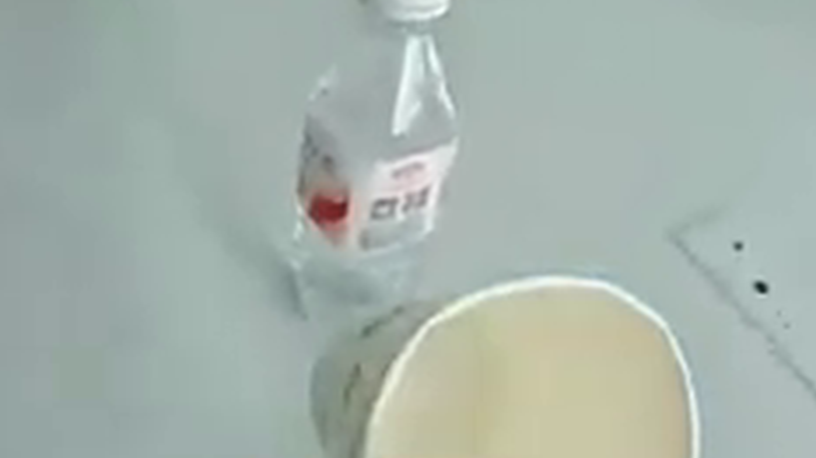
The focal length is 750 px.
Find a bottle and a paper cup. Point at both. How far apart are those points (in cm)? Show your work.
Bottle: pixel (383, 110), depth ≈ 26.6 cm
Paper cup: pixel (544, 389), depth ≈ 13.2 cm
Gap across the image ≈ 6.3 cm
Depth gap = 26.6 - 13.2 = 13.4 cm
Distance = √(gap across the image² + depth gap²) = √(6.3² + 13.4²) = 14.8 cm
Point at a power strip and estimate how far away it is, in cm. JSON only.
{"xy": [761, 267], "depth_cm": 40.4}
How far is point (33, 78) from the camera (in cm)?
47.5
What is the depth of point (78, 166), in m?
0.413
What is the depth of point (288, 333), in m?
0.340
